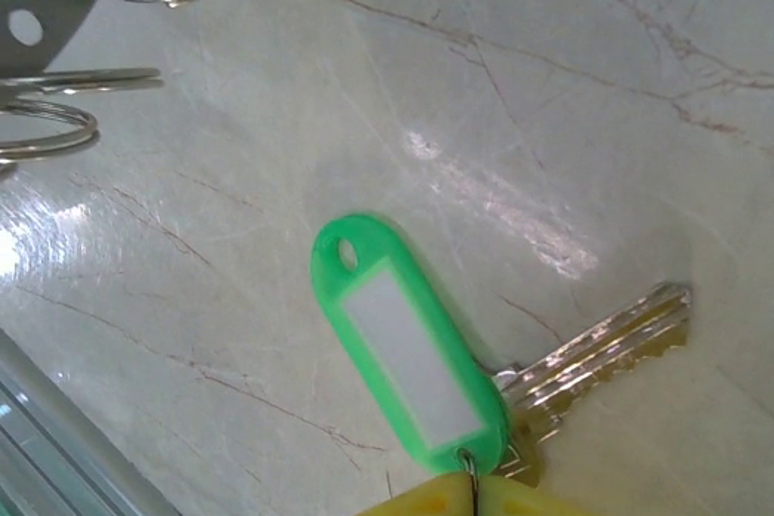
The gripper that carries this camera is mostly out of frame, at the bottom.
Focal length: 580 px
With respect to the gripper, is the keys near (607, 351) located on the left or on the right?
Pretty sure it's right.
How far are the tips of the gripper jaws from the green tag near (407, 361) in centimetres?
About 2.6 cm from the green tag near (407, 361).
